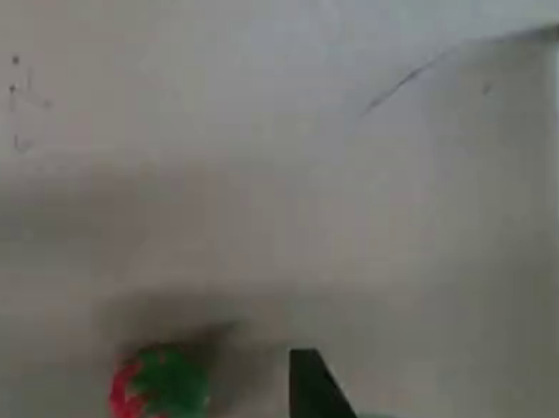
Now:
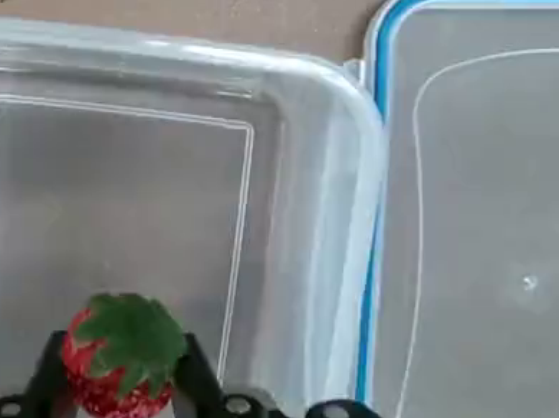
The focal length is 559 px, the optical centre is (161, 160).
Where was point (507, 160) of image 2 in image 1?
out of view
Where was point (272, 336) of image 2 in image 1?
out of view
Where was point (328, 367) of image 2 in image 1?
out of view
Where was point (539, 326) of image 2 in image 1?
out of view
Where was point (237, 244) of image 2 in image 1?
out of view
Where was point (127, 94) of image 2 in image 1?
out of view
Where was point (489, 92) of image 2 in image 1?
out of view
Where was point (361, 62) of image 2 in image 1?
out of view
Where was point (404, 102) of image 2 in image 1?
out of view
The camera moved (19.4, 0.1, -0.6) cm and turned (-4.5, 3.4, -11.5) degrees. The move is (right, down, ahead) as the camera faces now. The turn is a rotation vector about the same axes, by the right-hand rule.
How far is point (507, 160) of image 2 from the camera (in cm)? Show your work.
In image 1: out of view, so can't triangulate
Depth ≈ 18.5 cm
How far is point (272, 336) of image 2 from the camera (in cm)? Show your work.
In image 1: out of view, so can't triangulate
Depth ≈ 19.3 cm
